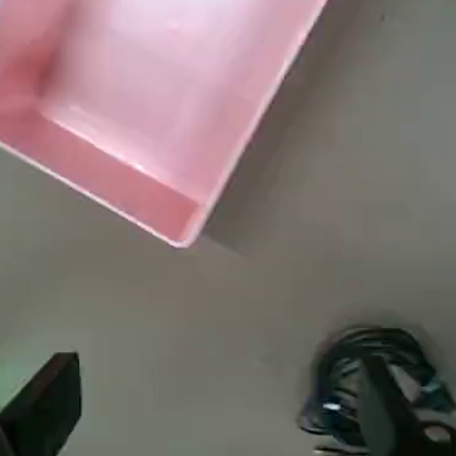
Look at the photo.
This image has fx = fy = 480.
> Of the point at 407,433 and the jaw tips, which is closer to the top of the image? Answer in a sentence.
The jaw tips are nearer the top of the image than the point at 407,433.
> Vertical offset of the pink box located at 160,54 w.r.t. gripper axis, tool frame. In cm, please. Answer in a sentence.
In the wrist view, the vertical jog that puts the tool tip in line with the pink box located at 160,54 is 16.3 centimetres up.
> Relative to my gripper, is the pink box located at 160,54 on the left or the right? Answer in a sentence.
Relative to the gripper, the pink box located at 160,54 is on the left.
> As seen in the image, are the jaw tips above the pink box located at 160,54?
No.
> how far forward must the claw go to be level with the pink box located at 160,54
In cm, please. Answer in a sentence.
Measured along the approach axis, the fingertips are short of the pink box located at 160,54 by 33.7 centimetres.
